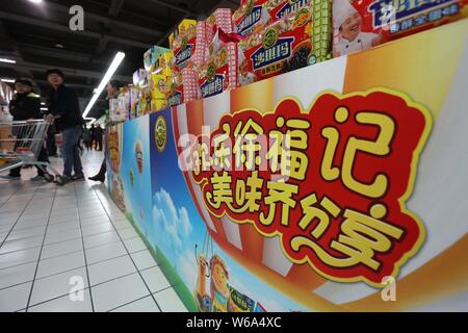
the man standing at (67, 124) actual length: 1.5 m
